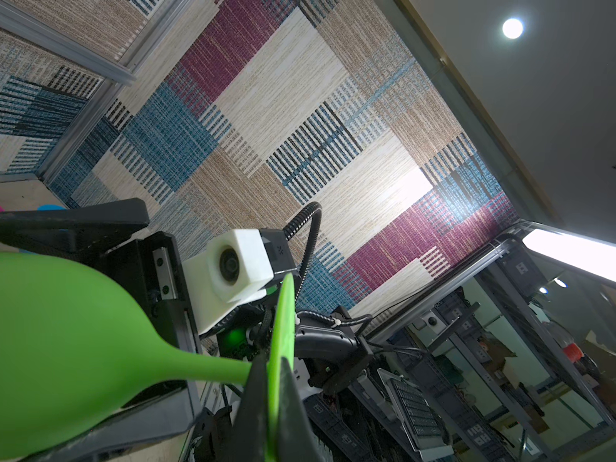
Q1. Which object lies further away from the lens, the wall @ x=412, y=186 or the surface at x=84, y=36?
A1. The wall @ x=412, y=186

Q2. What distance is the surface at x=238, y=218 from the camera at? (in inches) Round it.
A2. Roughly 29 inches

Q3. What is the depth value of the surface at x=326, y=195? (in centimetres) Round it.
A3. Roughly 74 centimetres

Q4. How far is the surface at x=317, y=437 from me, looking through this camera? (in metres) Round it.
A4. Roughly 2.43 metres

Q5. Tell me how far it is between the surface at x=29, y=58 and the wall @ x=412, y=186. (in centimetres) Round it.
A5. Roughly 91 centimetres

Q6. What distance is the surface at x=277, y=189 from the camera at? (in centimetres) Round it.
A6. Roughly 73 centimetres

